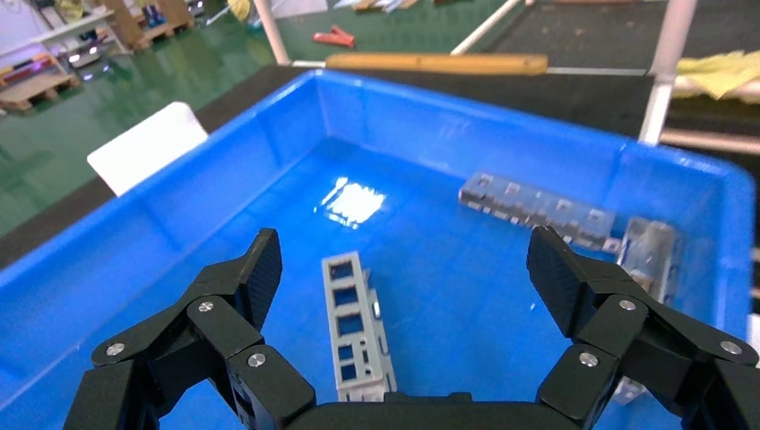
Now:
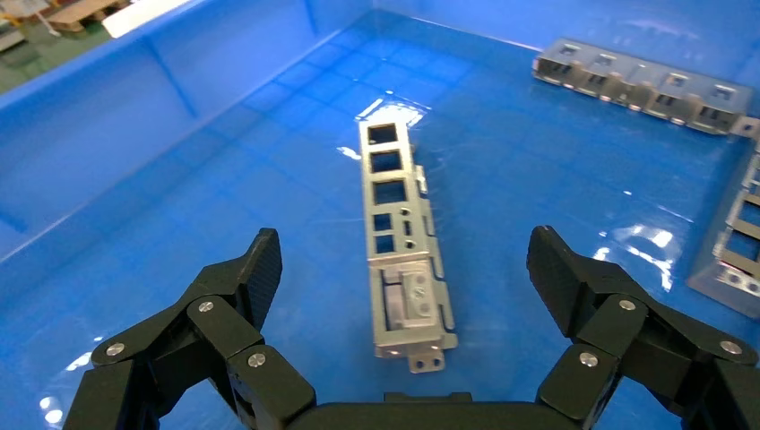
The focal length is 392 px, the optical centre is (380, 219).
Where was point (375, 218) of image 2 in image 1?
[340, 349]
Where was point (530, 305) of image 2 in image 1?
hidden
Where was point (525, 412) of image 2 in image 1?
on the gripper
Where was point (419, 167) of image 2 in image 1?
[373, 291]
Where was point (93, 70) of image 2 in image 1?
[95, 230]
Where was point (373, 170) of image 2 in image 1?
[335, 305]
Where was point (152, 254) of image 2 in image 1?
hidden
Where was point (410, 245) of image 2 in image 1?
[368, 372]
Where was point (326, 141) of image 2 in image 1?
[295, 269]
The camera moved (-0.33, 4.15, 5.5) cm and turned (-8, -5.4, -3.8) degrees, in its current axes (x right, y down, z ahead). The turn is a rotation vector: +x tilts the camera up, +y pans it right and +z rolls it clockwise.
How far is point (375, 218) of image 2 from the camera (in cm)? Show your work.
Match in image 1: (340, 349)
Lens distortion: small
Corrected for the turn = (340, 349) rotated by (8, 5.4, 3.8) degrees = (371, 288)
Disparity in y = 288 - 218 = 70 px
Pixels from centre = 288 - 219 = 69 px
Depth = (focal length × move down - pixels from centre × move ahead) / disparity = (392 × 4.15 - 69 × 5.5) / 70 = (1626.8 - 379.5) / 70 = 1247.3 / 70 = 17.8 cm
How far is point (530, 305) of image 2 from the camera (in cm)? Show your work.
Match in image 1: hidden, so can't triangulate
Depth ≈ 17.1 cm
